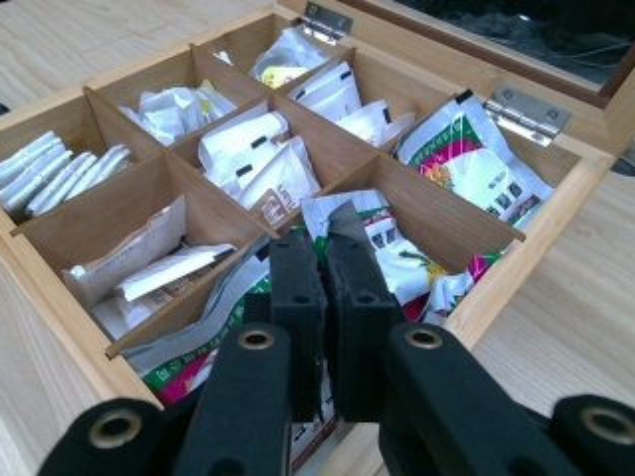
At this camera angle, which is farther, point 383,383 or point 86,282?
point 86,282

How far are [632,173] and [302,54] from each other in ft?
0.816

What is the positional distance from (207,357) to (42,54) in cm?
37.6

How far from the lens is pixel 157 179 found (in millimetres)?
195

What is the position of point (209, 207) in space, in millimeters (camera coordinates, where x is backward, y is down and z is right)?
(-186, -13, -48)

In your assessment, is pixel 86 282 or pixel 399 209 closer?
pixel 86 282

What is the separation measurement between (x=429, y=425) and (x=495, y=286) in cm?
11.4

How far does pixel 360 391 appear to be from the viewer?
8.0 cm

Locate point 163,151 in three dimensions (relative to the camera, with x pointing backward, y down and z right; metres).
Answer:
(-0.190, -0.039, -0.070)

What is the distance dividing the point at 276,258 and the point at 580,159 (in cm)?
17.8

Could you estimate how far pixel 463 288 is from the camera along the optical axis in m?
0.168

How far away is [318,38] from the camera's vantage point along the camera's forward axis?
0.276 m

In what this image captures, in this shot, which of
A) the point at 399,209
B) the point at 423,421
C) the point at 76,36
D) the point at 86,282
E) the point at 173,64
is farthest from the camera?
the point at 76,36

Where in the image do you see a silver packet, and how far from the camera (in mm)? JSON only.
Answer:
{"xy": [221, 298], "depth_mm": 147}

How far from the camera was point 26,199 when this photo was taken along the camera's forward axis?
0.187 meters

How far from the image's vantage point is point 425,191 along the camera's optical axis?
0.194m

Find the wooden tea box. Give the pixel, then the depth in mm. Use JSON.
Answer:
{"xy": [38, 268], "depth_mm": 147}

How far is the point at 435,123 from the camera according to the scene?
0.222 meters

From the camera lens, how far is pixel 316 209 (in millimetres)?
165
